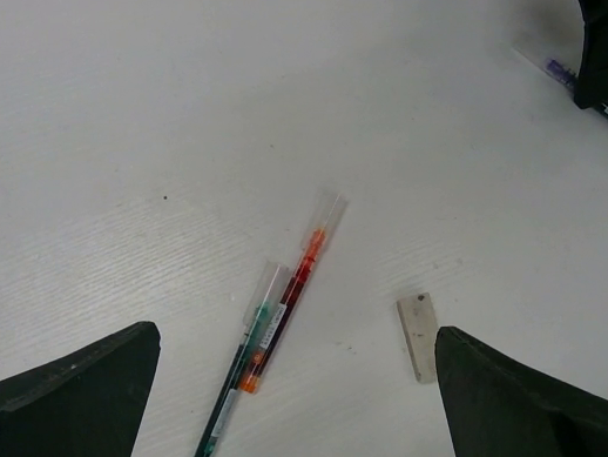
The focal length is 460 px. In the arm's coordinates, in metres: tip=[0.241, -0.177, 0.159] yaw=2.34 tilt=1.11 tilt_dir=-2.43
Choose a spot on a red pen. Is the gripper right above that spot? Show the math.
Red pen: at (330, 209)
Where the gripper would land: (279, 358)
Error right in the picture: about 0.032 m
Error up in the picture: about 0.098 m
Picture right, in the arm's axes = (cos(yaw), sin(yaw)) = (cos(2.34), sin(2.34)) = (-0.696, 0.718)
Picture up, in the arm's axes = (-sin(yaw), cos(yaw)) = (-0.718, -0.696)
Move = error right * picture right + error up * picture up = 0.032 * (-0.696, 0.718) + 0.098 * (-0.718, -0.696) = (-0.093, -0.045) m
Target = tip + move = (0.241, -0.177) + (-0.093, -0.045) = (0.148, -0.222) m
Distance to move = sqrt((-0.093)^2 + (-0.045)^2) = 0.103 m
Lined up (within 0.02 m)? 0.103 >= 0.02, so no
